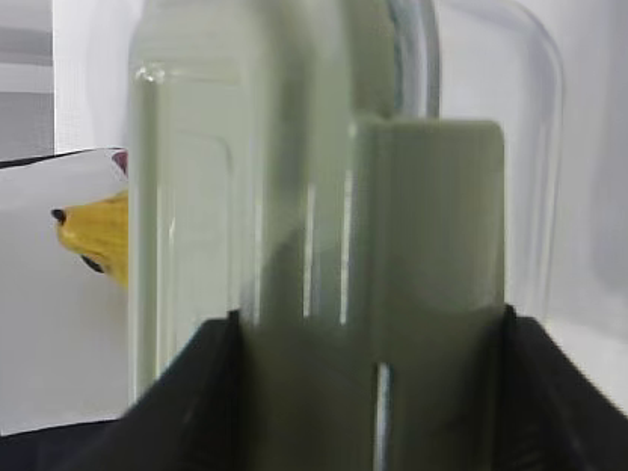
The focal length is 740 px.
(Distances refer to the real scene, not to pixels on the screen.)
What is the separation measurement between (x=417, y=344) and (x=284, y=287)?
0.02 m

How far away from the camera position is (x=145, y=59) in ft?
0.50

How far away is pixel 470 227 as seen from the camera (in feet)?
0.32

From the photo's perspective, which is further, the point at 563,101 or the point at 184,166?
the point at 563,101

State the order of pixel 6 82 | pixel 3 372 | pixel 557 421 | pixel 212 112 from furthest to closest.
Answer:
pixel 6 82 > pixel 3 372 > pixel 212 112 > pixel 557 421

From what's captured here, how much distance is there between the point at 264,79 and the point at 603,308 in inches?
5.10

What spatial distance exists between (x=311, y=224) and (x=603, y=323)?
0.407ft

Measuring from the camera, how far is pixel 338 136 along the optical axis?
9.4 centimetres

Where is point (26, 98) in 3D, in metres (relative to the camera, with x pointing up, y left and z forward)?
(0.236, 0.492, 1.315)

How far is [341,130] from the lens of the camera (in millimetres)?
94

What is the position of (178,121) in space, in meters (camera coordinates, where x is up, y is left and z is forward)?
(0.021, 0.025, 0.139)

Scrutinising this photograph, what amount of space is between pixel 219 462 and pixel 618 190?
13.3 centimetres

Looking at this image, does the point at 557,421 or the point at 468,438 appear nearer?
the point at 557,421

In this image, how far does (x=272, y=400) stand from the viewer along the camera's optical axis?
105mm

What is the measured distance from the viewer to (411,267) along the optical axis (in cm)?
9.5

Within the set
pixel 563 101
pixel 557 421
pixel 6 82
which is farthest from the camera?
pixel 6 82

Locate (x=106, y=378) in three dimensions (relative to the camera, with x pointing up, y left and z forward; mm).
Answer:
(-79, 115, 430)

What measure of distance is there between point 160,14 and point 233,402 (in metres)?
0.08

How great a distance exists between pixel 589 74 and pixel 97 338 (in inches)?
13.00

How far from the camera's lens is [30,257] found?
0.44 meters

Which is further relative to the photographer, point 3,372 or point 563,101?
point 3,372

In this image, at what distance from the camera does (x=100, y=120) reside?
0.69 metres

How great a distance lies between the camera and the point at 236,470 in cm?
10.6
